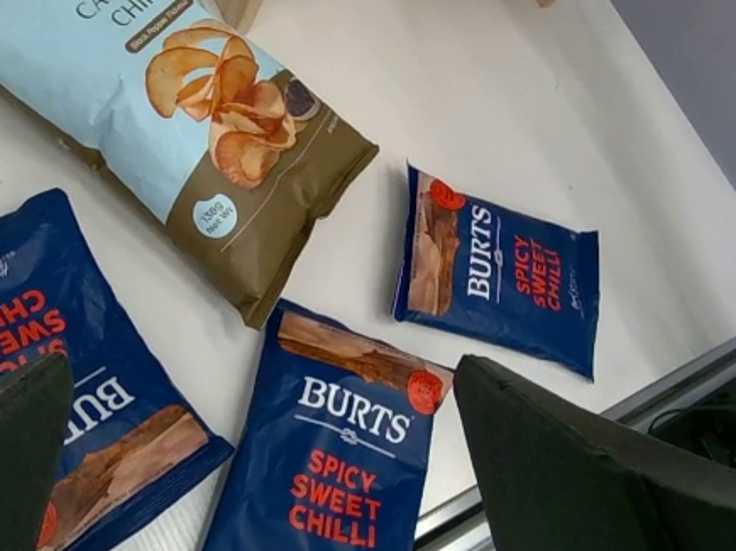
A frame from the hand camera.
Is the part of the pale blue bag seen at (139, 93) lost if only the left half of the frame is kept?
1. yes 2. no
2. no
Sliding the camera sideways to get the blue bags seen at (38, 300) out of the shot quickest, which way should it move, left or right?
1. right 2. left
1. right
